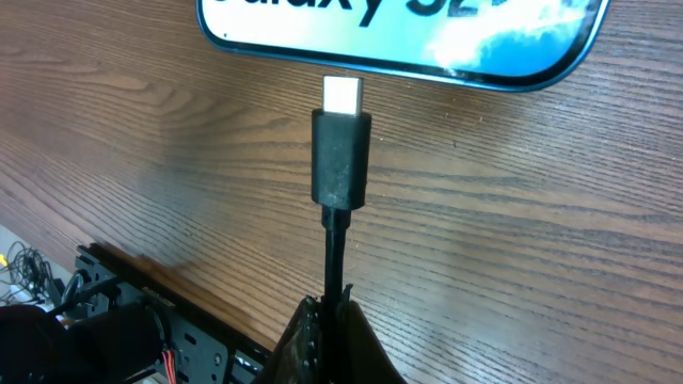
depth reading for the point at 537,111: 21 cm.
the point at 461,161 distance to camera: 23 cm.
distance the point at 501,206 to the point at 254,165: 20 cm.
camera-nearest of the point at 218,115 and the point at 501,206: The point at 501,206.
